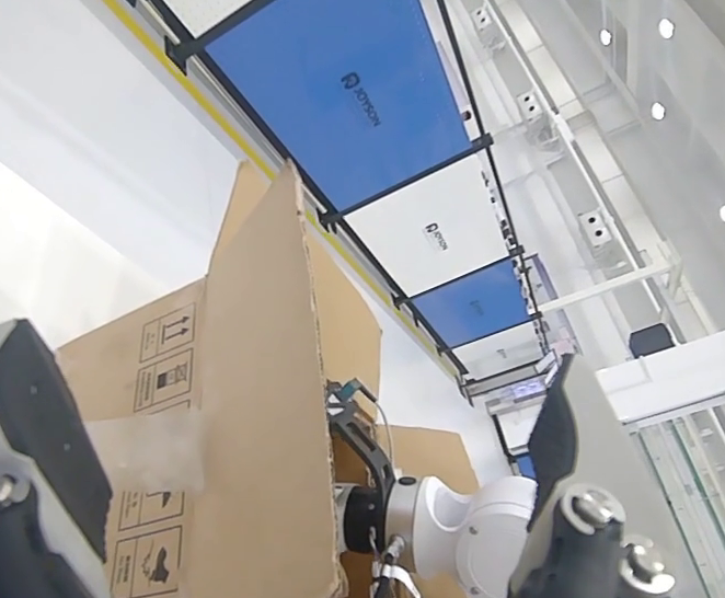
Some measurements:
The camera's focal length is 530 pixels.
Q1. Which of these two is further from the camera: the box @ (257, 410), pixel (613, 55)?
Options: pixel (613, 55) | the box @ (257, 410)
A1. pixel (613, 55)

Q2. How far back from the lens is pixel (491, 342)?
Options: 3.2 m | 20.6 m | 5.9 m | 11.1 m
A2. 5.9 m

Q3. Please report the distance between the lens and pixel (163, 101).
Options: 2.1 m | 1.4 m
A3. 2.1 m

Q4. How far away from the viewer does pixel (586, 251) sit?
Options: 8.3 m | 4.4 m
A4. 8.3 m

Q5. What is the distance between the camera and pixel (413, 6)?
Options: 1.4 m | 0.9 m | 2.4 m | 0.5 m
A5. 2.4 m

